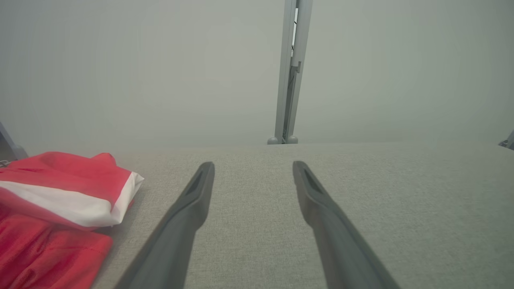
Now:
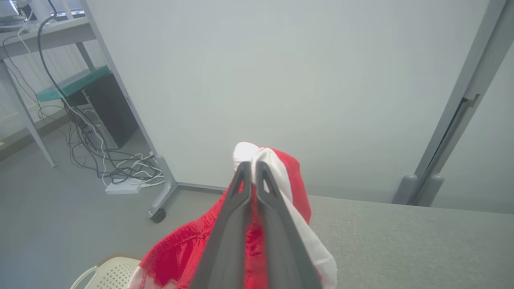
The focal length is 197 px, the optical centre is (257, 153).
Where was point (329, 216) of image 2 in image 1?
[171, 152]
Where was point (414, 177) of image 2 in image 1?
[275, 139]
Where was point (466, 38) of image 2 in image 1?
[279, 16]
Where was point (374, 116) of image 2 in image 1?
[230, 84]
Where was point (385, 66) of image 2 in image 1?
[227, 38]
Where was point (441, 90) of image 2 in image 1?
[272, 59]
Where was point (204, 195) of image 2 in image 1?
hidden
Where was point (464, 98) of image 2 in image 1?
[291, 66]
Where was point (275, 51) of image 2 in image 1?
[129, 20]
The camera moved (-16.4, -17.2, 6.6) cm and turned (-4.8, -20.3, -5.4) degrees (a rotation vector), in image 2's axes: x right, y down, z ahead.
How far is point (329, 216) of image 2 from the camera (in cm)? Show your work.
Same point in image 1: (171, 152)
Lens distortion: small
With the camera's turn undone = (171, 152) rotated by (4.8, 20.3, 5.4) degrees = (247, 132)
Shift in y = 132 − 216 = -84 px
Pixels from centre = 132 − 153 = -21 px
Depth = (focal length × move down − pixels from centre × move ahead) ÷ shift = (197 × (-17.2) − (-21) × 6.6) ÷ (-84) = (-3388.4 − (-138.6)) ÷ (-84) = -3249.8 ÷ (-84) = 38.7 cm
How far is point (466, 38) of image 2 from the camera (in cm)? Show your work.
Same point in image 1: (279, 16)
Lens distortion: too large to triangulate
Depth by eye ≈ 38.6 cm
